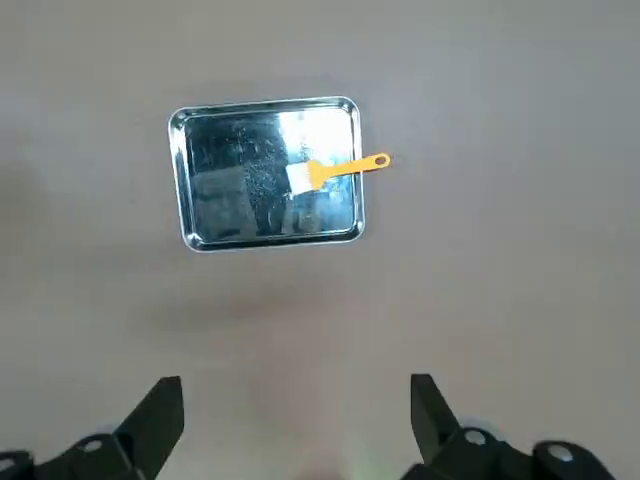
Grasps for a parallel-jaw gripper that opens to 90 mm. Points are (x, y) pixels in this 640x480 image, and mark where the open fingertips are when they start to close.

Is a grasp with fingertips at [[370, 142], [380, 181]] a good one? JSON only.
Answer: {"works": true}

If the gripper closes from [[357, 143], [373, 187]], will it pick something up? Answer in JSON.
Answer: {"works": true}

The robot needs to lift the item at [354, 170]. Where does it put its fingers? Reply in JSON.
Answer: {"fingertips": [[356, 151], [363, 188]]}

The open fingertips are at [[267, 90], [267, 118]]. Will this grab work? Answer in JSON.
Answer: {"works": true}

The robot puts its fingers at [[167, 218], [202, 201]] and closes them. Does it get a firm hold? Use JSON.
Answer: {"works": true}

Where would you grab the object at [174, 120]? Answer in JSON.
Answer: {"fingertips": [[237, 92], [242, 120]]}

